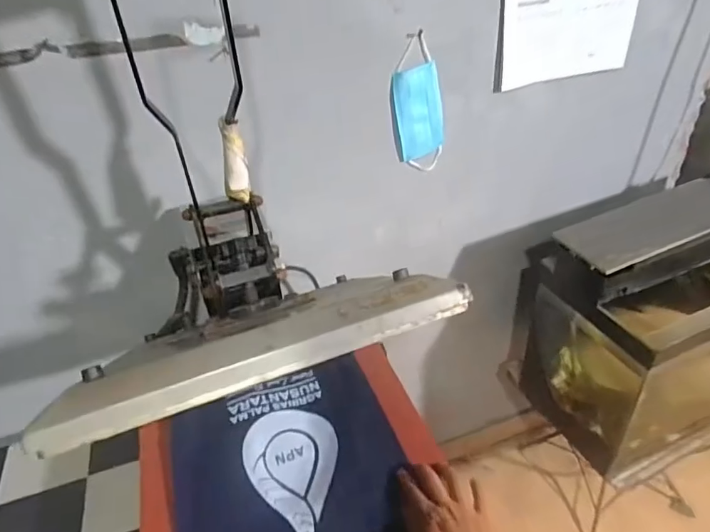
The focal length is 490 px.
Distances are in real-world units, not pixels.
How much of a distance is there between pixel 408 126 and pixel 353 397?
52.3 centimetres

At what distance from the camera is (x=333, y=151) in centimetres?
110.4

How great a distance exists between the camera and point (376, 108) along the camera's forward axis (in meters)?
1.041

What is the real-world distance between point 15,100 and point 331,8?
55.4 cm

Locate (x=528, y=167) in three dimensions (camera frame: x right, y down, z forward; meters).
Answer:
(0.395, -0.225, 1.115)

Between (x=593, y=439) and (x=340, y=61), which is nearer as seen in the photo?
(x=340, y=61)

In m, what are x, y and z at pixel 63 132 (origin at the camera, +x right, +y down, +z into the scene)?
(-0.452, -0.207, 0.773)

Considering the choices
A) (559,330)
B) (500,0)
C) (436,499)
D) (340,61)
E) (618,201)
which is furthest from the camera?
(618,201)

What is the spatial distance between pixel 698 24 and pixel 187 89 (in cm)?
112.5

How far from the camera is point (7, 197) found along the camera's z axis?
1019 mm

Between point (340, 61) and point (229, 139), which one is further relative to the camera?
point (340, 61)

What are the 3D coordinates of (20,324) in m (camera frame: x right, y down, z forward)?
(-0.728, 0.127, 1.082)

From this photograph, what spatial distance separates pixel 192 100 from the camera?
0.812 metres

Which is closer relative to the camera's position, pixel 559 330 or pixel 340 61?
pixel 340 61

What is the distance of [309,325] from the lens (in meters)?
0.429

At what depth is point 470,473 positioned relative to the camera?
1602 mm

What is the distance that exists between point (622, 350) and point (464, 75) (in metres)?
0.619

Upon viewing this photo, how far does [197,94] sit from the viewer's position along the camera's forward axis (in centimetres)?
81.2

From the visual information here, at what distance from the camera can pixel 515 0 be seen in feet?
2.987

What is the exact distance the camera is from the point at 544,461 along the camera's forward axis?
5.490 feet

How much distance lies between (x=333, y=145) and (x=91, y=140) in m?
0.485

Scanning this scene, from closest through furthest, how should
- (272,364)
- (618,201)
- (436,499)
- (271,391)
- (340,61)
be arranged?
(272,364)
(436,499)
(271,391)
(340,61)
(618,201)

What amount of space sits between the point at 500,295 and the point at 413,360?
0.579m
